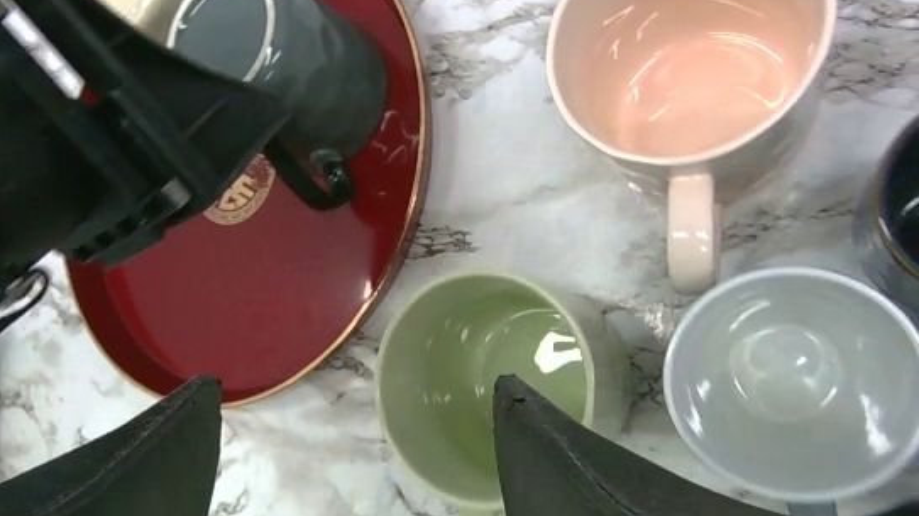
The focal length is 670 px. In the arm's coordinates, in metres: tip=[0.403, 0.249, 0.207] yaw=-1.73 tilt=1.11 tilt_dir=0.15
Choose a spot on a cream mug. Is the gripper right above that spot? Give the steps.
Cream mug: at (691, 31)
Going straight down, the gripper lands at: (581, 397)
Gap right in the picture: about 0.063 m
Gap up in the picture: about 0.152 m
Picture right, in the arm's axes = (cos(yaw), sin(yaw)) = (cos(-1.73), sin(-1.73)) = (-0.159, -0.987)
Picture up, in the arm's axes = (-sin(yaw), cos(yaw)) = (0.987, -0.159)
Move = gap right * picture right + gap up * picture up = 0.063 * (-0.159, -0.987) + 0.152 * (0.987, -0.159) = (0.140, -0.086) m
Goal = tip + move = (0.403, 0.249) + (0.140, -0.086) = (0.543, 0.163) m
Distance to move = sqrt(0.140^2 + (-0.086)^2) = 0.164 m
Lined up (within 0.02 m)? 0.164 >= 0.02, so no
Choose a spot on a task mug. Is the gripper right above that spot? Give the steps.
Task mug: at (887, 214)
Going straight down, the gripper lands at: (581, 397)
Gap right in the picture: about 0.113 m
Gap up in the picture: about 0.051 m
Picture right, in the arm's axes = (cos(yaw), sin(yaw)) = (cos(-1.73), sin(-1.73)) = (-0.159, -0.987)
Picture up, in the arm's axes = (-sin(yaw), cos(yaw)) = (0.987, -0.159)
Move = gap right * picture right + gap up * picture up = 0.113 * (-0.159, -0.987) + 0.051 * (0.987, -0.159) = (0.032, -0.120) m
Goal = tip + move = (0.403, 0.249) + (0.032, -0.120) = (0.435, 0.129) m
Distance to move = sqrt(0.032^2 + (-0.120)^2) = 0.124 m
Lined up (within 0.02 m)? 0.124 >= 0.02, so no
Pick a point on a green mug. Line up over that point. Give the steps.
Green mug: at (481, 327)
Going straight down, the gripper lands at: (581, 397)
Gap right in the picture: about -0.037 m
Gap up in the picture: about 0.034 m
Picture right, in the arm's axes = (cos(yaw), sin(yaw)) = (cos(-1.73), sin(-1.73)) = (-0.159, -0.987)
Picture up, in the arm's axes = (-sin(yaw), cos(yaw)) = (0.987, -0.159)
Move = gap right * picture right + gap up * picture up = -0.037 * (-0.159, -0.987) + 0.034 * (0.987, -0.159) = (0.039, 0.031) m
Goal = tip + move = (0.403, 0.249) + (0.039, 0.031) = (0.442, 0.280) m
Distance to move = sqrt(0.039^2 + 0.031^2) = 0.050 m
Lined up to begin with (within 0.02 m)? 0.050 >= 0.02, so no
